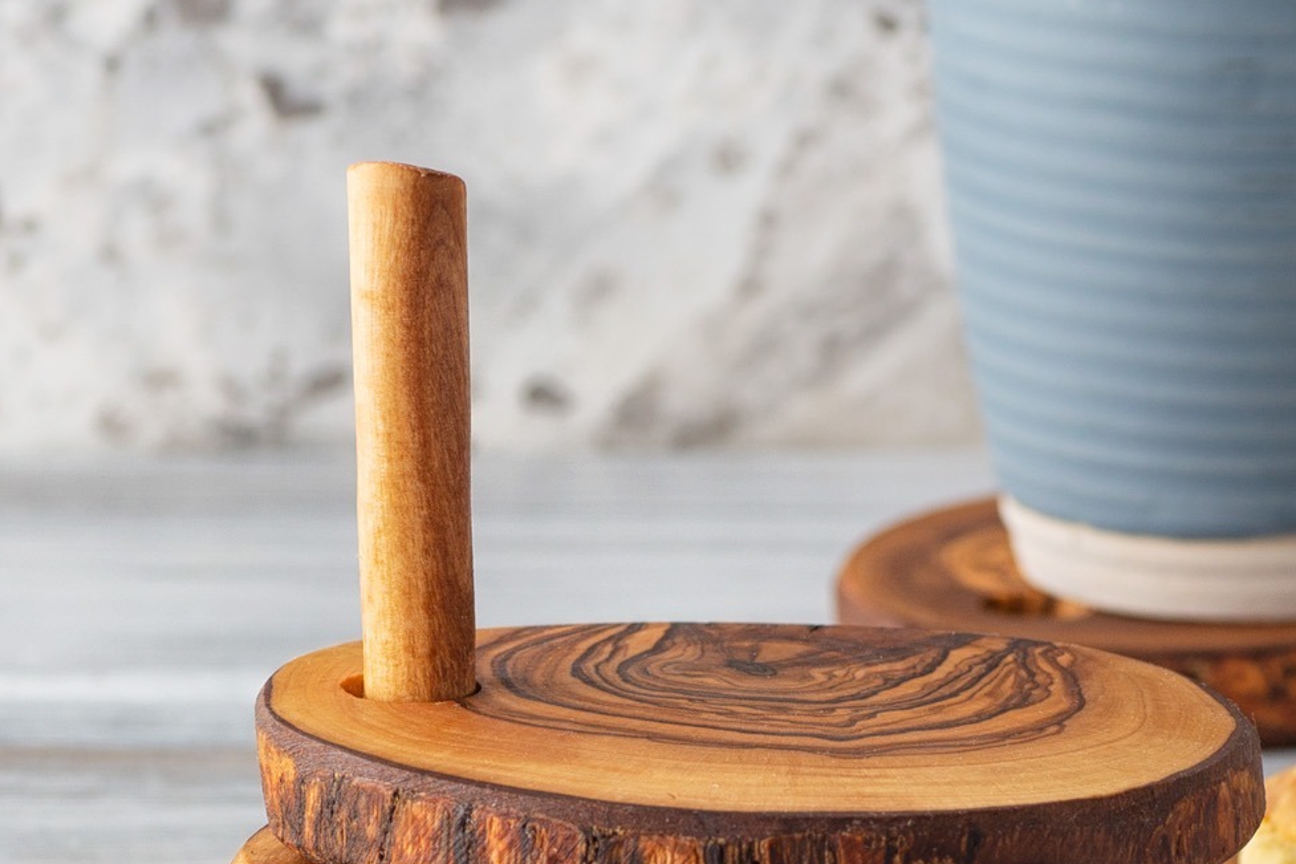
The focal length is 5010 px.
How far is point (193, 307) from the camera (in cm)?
92.5
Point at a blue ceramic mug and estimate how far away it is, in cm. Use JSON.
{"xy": [1275, 149], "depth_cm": 68.5}
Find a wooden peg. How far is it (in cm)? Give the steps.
Position in the image: (411, 432)
Edge pixels: (406, 166), (422, 698)
Span in pixels = sqrt((422 - 406)^2 + (698 - 166)^2) = 532 px
Actual span ≈ 5.5 cm
Distance from the camera = focal length * actual span / span in pixels = 5010 * 5.5 / 532 = 51.8 cm
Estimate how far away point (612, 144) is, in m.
0.910
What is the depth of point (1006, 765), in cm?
50.1
